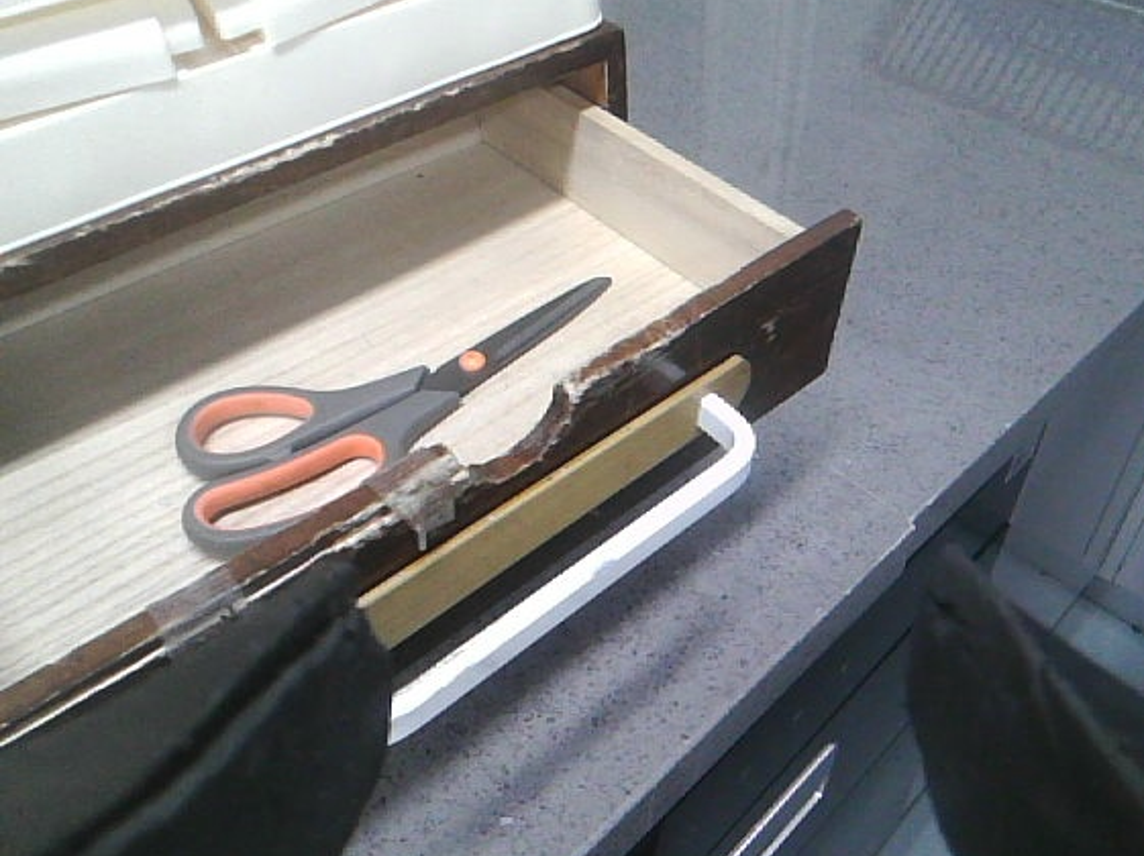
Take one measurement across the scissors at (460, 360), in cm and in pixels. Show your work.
Actual span: about 16.9 cm
Opposite edges: (209, 480), (603, 293)
Span in the image = sqrt((603 - 209)^2 + (480 - 293)^2) = 436 px
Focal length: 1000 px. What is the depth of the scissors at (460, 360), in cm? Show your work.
Distance from the camera = focal length * actual span / span in the image = 1000 * 16.9 / 436 = 38.8 cm
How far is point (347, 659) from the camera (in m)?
0.099
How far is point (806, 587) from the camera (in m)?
0.466
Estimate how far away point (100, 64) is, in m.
0.293
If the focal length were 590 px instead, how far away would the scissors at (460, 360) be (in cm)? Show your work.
Distance from the camera = focal length * actual span / span in the image = 590 * 16.9 / 436 = 22.9 cm
